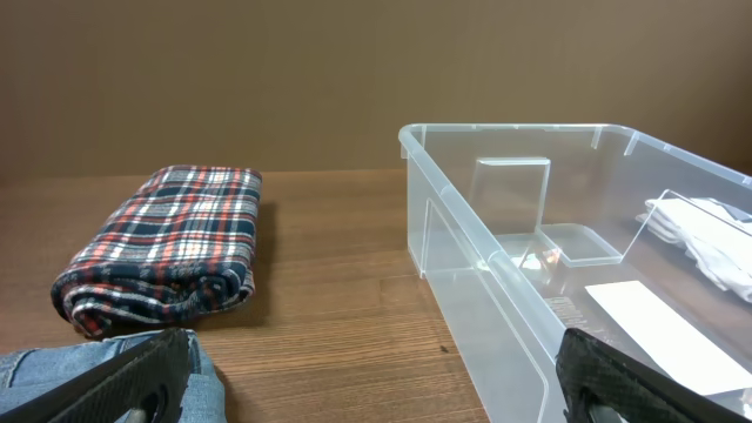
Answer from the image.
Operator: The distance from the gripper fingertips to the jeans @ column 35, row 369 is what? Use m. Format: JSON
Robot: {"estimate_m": 0.222}
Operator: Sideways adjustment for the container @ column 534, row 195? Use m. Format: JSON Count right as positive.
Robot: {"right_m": 0.188}
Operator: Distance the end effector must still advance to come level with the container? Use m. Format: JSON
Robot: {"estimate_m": 0.350}
